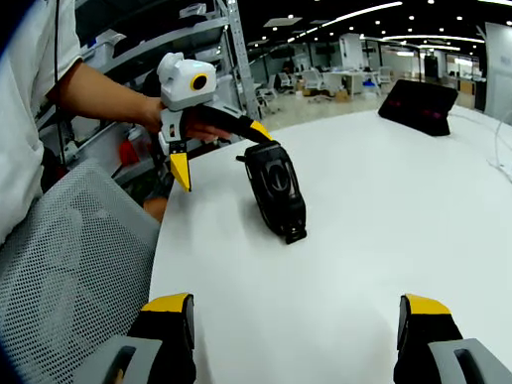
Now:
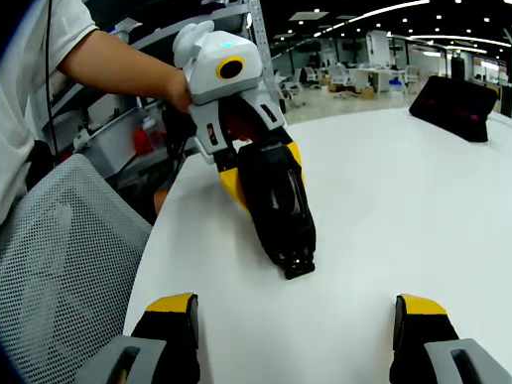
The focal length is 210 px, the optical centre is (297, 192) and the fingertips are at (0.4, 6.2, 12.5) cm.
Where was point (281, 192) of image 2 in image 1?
[282, 178]
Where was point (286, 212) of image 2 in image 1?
[285, 193]
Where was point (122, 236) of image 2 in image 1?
[133, 234]
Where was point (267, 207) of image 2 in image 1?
[271, 191]
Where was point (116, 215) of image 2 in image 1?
[128, 215]
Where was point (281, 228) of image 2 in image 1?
[282, 206]
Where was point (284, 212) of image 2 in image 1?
[283, 193]
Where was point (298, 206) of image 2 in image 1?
[293, 189]
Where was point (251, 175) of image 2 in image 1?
[257, 169]
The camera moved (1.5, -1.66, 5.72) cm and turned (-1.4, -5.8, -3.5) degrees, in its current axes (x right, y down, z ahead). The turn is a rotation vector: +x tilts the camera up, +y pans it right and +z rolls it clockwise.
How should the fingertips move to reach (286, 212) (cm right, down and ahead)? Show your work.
In image 1: (285, 193)
Lens distortion: small
With the camera's turn undone = (285, 193) rotated by (1.4, 5.8, 3.5) degrees = (306, 188)
Disparity in y = 188 - 212 = -24 px
Pixels from centre = 188 - 192 = -4 px
Depth = (focal length * move down - pixels from centre * move ahead) / disparity = (210 * (-1.66) - (-4) * 5.72) / (-24) = (-348.6 - (-22.88)) / (-24) = -325.72 / (-24) = 13.6 cm
Right of the camera = (x - centre x) * depth / focal length = (286 - 297) * 13.6 / 210 = -0.7 cm
Down from the camera = (y - centre y) * depth / focal length = (212 - 192) * 13.6 / 210 = 1.3 cm
Offset = (right, down, depth) - fingertips = (-0.7, 1.3, 13.6) - (0.4, 6.2, 12.5) = (-1.1, -4.9, 1.1) cm
Between the fingers? no
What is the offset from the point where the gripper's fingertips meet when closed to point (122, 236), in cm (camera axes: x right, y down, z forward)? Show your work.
In image 1: (133, 234)
Lens distortion: too large to triangulate
Estimated depth ~ 19.7 cm
Right of the camera ~ -22.4 cm
Down from the camera ~ 5.6 cm
Offset = (right, down, depth) - fingertips = (-22.4, 5.6, 19.7) - (0.4, 6.2, 12.5) = (-22.8, -0.6, 7.2) cm
Between the fingers? no
